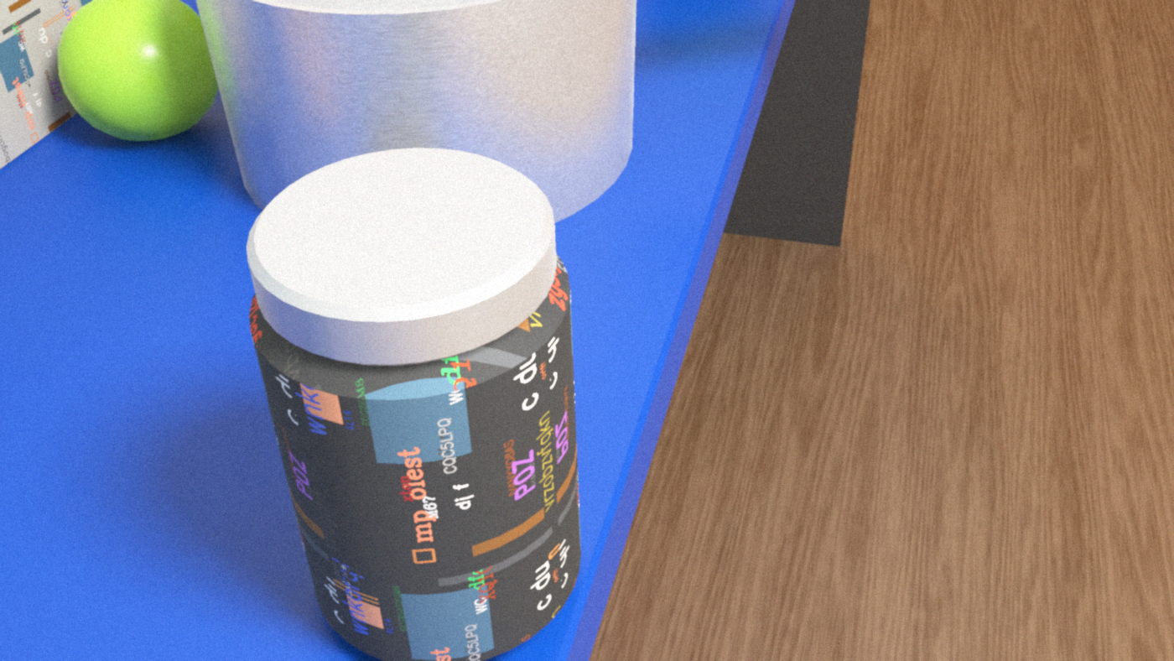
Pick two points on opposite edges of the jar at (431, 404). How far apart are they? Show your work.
Actual size ≈ 6.9 cm
Endpoints: (270, 411), (574, 399)
Size in the image = √((574 − 270)² + (411 − 399)²) = 304 px
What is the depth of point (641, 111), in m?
0.543
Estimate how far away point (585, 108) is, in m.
0.457
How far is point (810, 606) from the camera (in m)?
1.440
